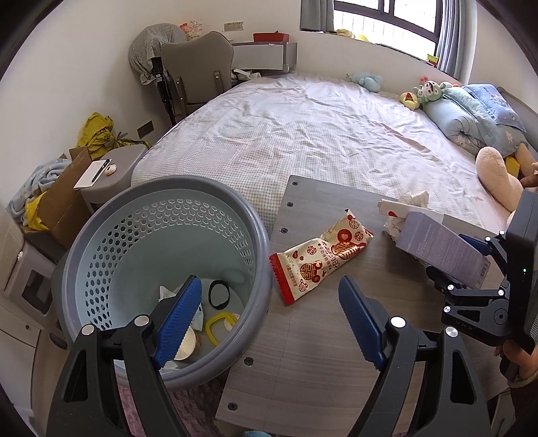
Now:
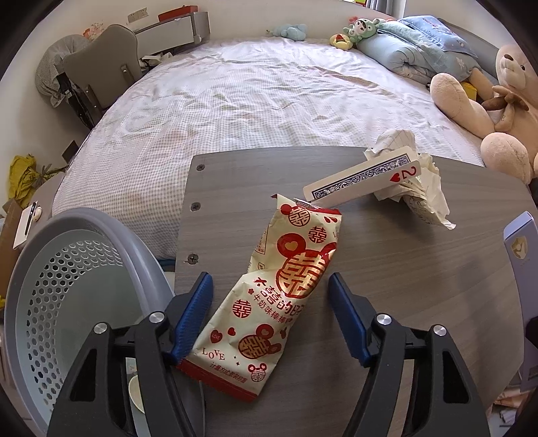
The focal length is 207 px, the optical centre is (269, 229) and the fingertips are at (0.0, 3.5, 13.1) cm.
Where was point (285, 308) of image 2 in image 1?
[332, 258]
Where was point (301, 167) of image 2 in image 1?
[355, 201]
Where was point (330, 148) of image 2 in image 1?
[376, 195]
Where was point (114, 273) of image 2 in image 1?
[192, 233]
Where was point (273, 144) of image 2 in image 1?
[337, 182]
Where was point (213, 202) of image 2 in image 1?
[300, 205]
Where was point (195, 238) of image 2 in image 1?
[287, 221]
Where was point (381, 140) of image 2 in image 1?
[403, 198]
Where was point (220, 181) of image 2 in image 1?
[306, 195]
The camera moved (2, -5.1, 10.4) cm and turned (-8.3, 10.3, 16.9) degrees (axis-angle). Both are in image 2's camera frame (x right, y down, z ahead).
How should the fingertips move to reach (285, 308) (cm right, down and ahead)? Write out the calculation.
Match in image 1: (332, 258)
Lens distortion: small
With the camera's turn undone = (332, 258) rotated by (8.3, -10.3, -16.9) degrees = (294, 214)
Parallax in y = 214 - 308 = -94 px
Pixels from centre = 214 - 229 = -15 px
Depth = (focal length · move down - pixels from centre · move ahead) / parallax = (207 · (-5.1) - (-15) · 10.4) / (-94) = (-1055.7 - (-156)) / (-94) = -899.7 / (-94) = 9.6 cm
Right of the camera ≈ 0.8 cm
Down from the camera ≈ 3.9 cm
From the fingertips = (right, down, depth) - fingertips = (0.8, 3.9, 9.6) - (0.0, 3.5, 13.1) = (0.8, 0.4, -3.5) cm
Would closing now pinch that exact spot? maybe
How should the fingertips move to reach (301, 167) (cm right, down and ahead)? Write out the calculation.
Match in image 1: (355, 201)
Lens distortion: too large to triangulate
Depth by eye ≈ 16.9 cm
Right of the camera ≈ 2.7 cm
Down from the camera ≈ -5.2 cm
From the fingertips = (right, down, depth) - fingertips = (2.7, -5.2, 16.9) - (0.0, 3.5, 13.1) = (2.7, -8.7, 3.8) cm
Would closing now pinch that exact spot? no
